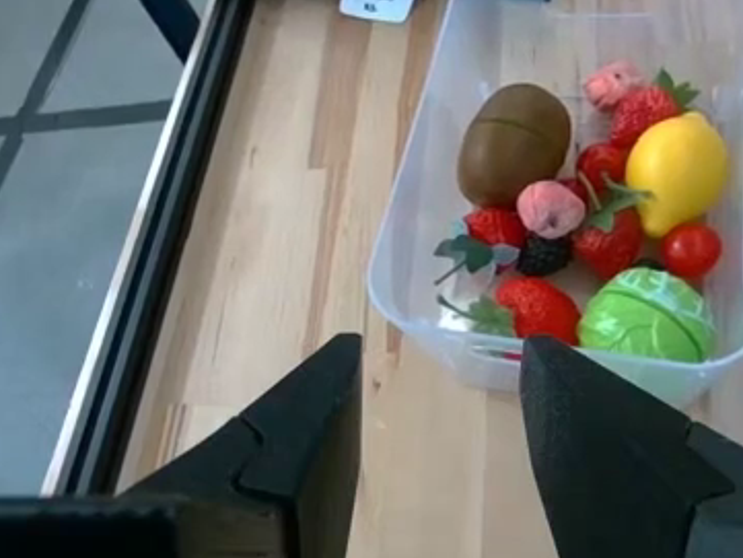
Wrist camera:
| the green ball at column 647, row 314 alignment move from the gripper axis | 8 cm right, 5 cm down |
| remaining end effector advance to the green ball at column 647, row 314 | 12 cm |
